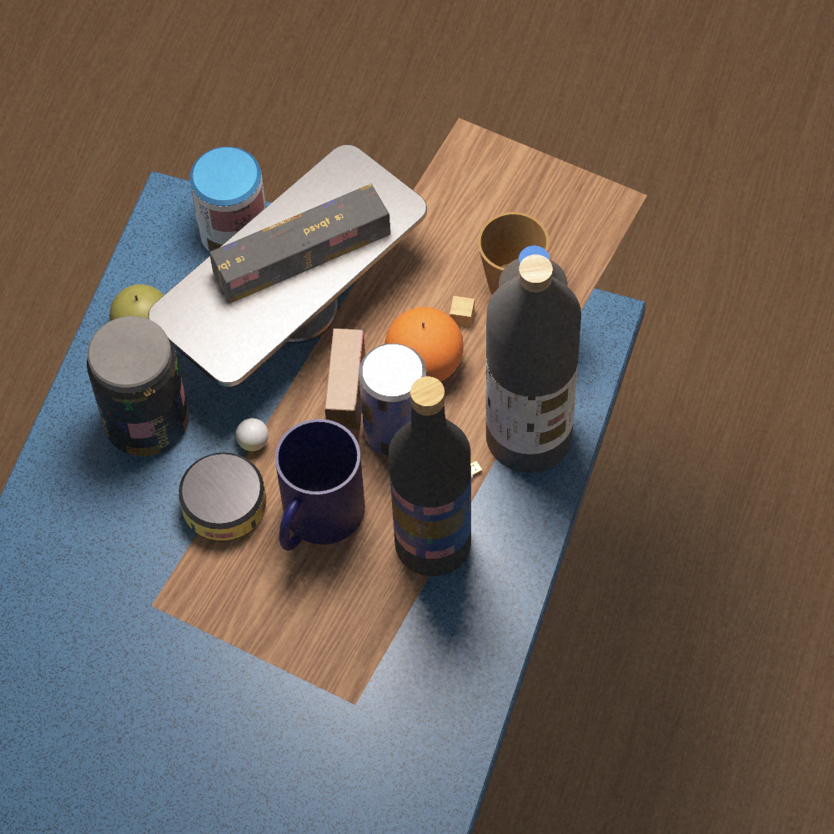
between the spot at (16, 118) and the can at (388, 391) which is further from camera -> The spot at (16, 118).
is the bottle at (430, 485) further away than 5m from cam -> No
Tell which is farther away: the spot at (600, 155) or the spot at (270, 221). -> My answer is the spot at (600, 155).
